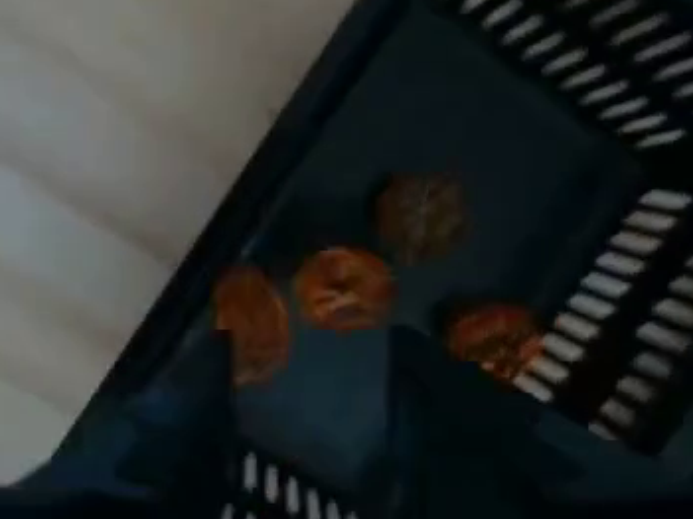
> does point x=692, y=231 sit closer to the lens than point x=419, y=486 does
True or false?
False.
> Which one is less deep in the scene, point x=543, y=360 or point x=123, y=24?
Point x=123, y=24.
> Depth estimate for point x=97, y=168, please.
16.4 centimetres.
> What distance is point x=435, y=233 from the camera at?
18.6 centimetres.
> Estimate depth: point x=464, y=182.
18.8 centimetres.
